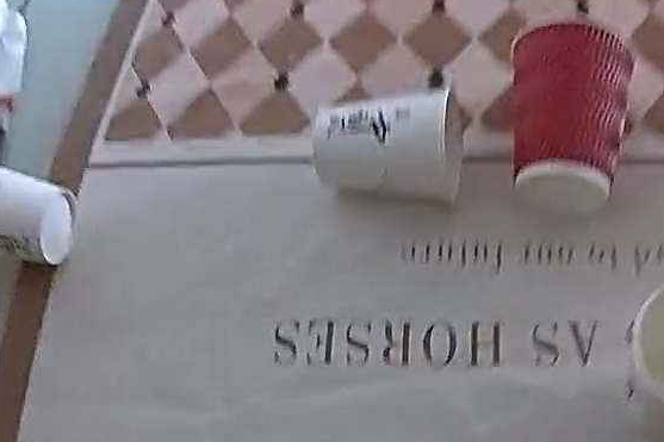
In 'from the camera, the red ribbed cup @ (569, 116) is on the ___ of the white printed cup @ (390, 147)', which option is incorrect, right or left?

left

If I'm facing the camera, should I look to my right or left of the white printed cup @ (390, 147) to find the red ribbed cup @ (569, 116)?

left

